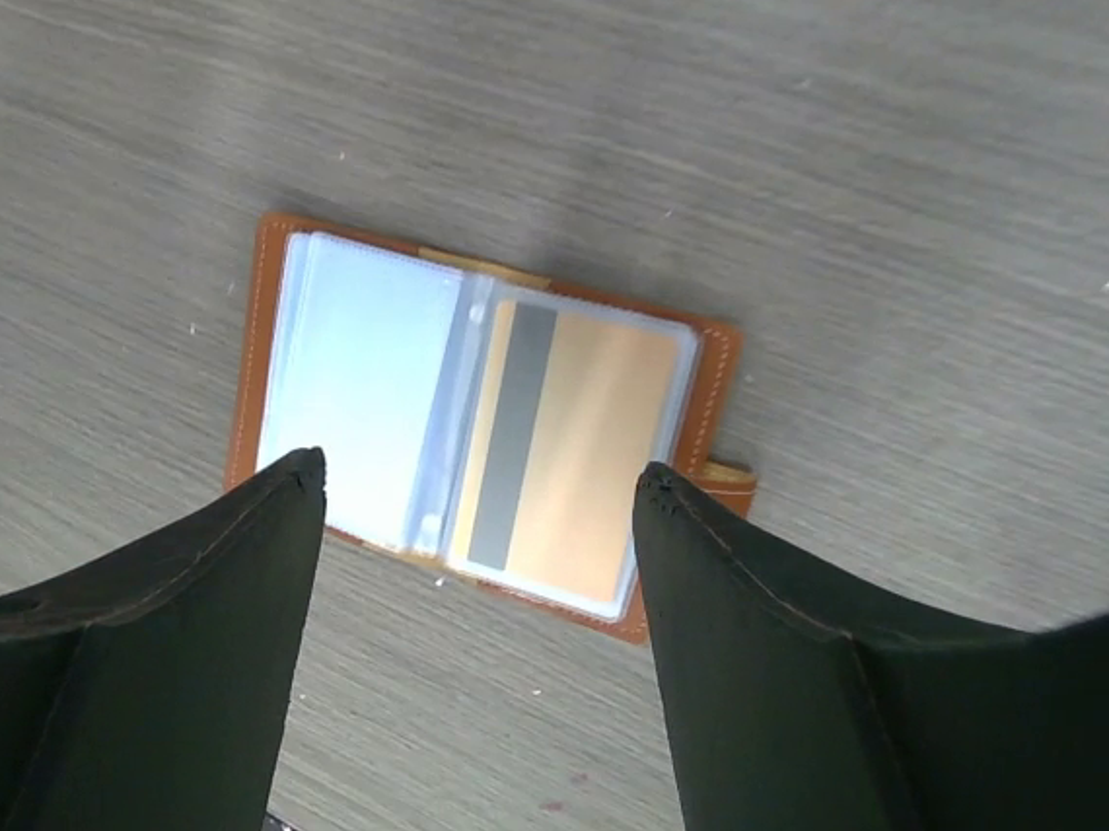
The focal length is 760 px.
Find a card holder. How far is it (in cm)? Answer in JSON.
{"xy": [489, 403], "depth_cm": 23.4}
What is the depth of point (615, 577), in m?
0.232
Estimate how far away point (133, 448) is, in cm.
29.2
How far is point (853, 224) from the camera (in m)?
0.205
